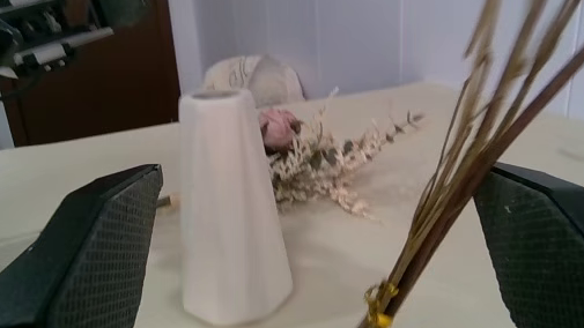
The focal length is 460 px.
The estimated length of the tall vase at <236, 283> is 15.0 cm.
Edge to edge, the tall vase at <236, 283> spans 5.9 cm.
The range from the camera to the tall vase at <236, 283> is 28.9 cm.
